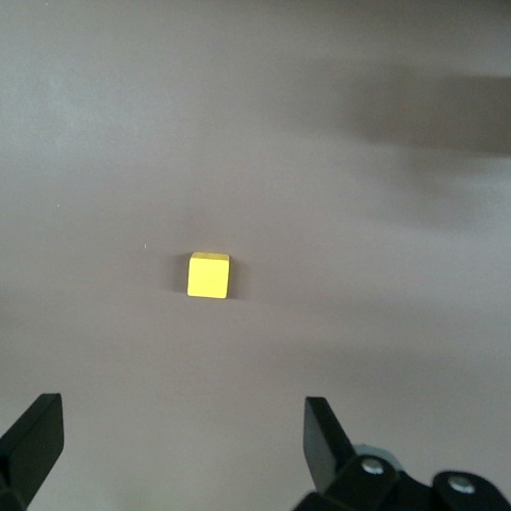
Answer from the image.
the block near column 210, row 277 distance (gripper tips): 35.4 centimetres
